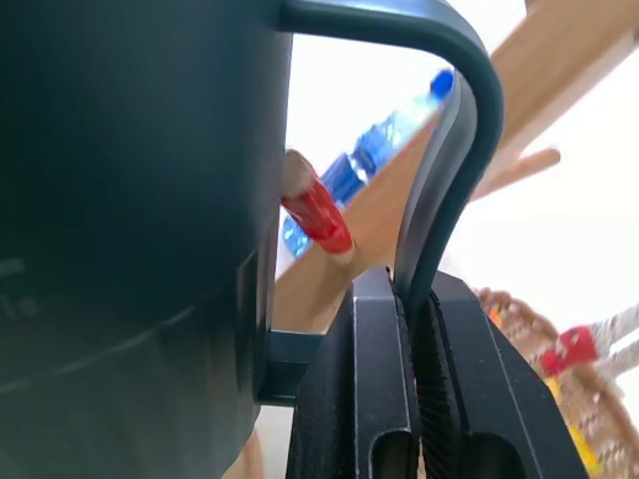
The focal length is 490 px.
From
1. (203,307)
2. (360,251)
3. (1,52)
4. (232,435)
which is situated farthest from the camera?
(360,251)

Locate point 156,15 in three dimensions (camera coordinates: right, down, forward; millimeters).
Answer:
(-18, -25, 54)

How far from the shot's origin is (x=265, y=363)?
10.3 cm

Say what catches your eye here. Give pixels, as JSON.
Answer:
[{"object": "red-tipped peg", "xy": [314, 209]}]

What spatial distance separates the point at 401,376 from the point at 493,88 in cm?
4.0

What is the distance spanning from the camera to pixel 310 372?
69mm

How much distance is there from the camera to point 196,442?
0.092 m

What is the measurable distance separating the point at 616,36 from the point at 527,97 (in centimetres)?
2.4

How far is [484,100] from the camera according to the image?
0.063 m

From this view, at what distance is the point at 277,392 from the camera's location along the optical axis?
4.10 inches

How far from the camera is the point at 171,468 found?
0.091m

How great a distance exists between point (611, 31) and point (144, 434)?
0.138 metres

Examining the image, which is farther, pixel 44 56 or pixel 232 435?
pixel 232 435

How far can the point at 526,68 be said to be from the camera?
13.0 centimetres

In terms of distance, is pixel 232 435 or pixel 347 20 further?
pixel 232 435

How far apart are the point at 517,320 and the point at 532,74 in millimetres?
295

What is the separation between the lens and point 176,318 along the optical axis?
0.070 metres

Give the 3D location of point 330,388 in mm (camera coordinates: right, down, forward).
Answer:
(2, 20, 65)
